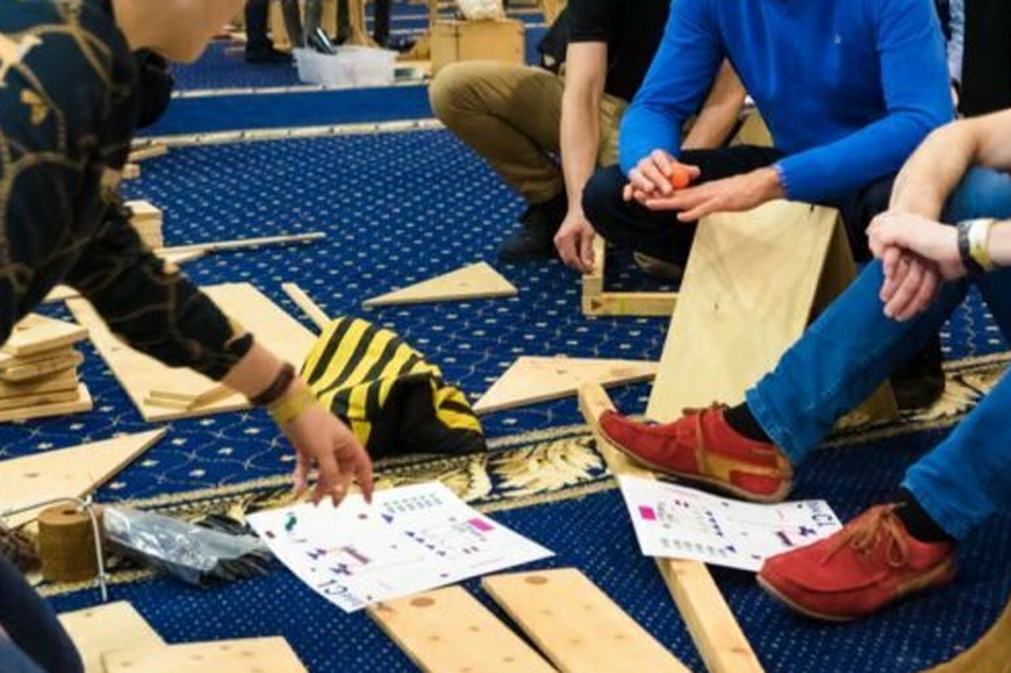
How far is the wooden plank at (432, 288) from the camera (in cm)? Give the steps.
Edge pixels: (364, 303), (516, 289)
Physical size ≈ 38.0 cm
Apparent size = sqrt((516 - 364)^2 + (303 - 289)^2) = 153 px
Focal length ≈ 1590 px
Distance = focal length * physical size / apparent size = 1590 * 38.0 / 153 = 394.9 cm
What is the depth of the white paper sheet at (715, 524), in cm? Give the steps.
Edge pixels: (622, 499), (841, 528)
Physical size ≈ 33.7 cm
Apparent size = sqrt((841 - 622)^2 + (528 - 499)^2) = 221 px
Distance = focal length * physical size / apparent size = 1590 * 33.7 / 221 = 242.5 cm
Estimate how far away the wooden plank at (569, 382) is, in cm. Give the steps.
Edge pixels: (474, 403), (657, 367)
Physical size ≈ 37.6 cm
Apparent size = sqrt((657 - 474)^2 + (403 - 367)^2) = 187 px
Distance = focal length * physical size / apparent size = 1590 * 37.6 / 187 = 319.7 cm
